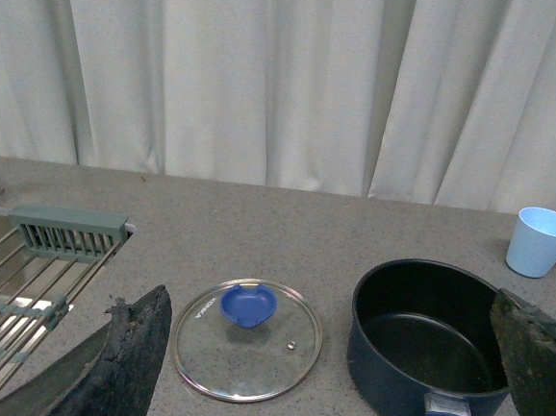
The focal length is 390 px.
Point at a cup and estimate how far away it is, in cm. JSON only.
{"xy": [544, 232], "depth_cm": 51.2}
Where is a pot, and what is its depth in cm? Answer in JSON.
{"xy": [424, 355], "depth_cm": 42.4}
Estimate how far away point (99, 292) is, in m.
0.489
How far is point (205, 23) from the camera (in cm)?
60.1
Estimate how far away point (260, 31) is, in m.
0.597
